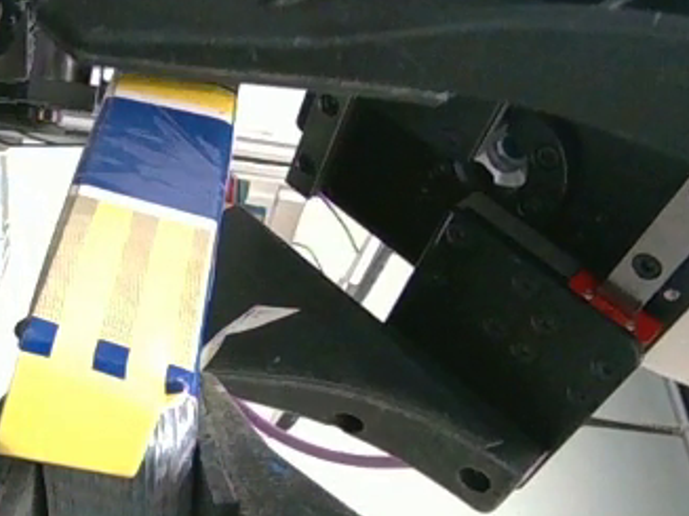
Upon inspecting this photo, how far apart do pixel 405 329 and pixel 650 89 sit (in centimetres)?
10.0

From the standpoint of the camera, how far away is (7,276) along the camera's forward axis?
1.076 m

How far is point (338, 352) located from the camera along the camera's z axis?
0.725 ft

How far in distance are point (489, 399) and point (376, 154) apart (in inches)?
2.54

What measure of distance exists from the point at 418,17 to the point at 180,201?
53 millimetres

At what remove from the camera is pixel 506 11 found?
14.9 centimetres

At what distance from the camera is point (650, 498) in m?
3.466

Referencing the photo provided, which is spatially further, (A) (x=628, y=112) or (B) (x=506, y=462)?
(B) (x=506, y=462)

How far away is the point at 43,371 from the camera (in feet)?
0.319

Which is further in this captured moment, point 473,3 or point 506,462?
point 506,462

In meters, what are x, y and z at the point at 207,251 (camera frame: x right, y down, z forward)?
(-0.018, -0.001, 0.119)

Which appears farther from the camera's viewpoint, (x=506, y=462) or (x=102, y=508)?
(x=506, y=462)

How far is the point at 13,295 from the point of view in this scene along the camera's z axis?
1.136m

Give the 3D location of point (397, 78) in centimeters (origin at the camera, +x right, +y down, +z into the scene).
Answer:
(0.8, -2.8, 15.0)

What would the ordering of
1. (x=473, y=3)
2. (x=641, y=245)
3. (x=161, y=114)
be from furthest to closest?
(x=641, y=245) > (x=473, y=3) > (x=161, y=114)

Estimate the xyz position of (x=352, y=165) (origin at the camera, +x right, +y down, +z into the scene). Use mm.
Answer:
(1, -23, 236)

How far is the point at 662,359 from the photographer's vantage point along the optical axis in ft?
0.694

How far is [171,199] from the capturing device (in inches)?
4.85

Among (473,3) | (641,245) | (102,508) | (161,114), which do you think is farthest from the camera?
(641,245)

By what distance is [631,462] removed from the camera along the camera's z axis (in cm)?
351.5

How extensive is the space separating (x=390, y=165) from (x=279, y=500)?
0.141 meters

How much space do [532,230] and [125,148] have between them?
110 millimetres
